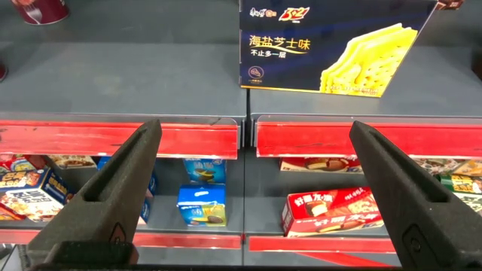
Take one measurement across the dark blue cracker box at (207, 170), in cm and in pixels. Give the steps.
Real size ≈ 9.7 cm
Edges: (187, 170), (225, 170)
Size in pixels = 225 - 187 = 38 px
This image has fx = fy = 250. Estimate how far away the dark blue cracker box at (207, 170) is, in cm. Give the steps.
Depth = focal length × real size / size in pixels = 250 × 9.7 / 38 = 63.8 cm
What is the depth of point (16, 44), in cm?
35.2
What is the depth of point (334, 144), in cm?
26.1
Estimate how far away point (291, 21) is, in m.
0.218
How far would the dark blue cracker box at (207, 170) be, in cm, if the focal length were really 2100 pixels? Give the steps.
Depth = focal length × real size / size in pixels = 2100 × 9.7 / 38 = 536.1 cm
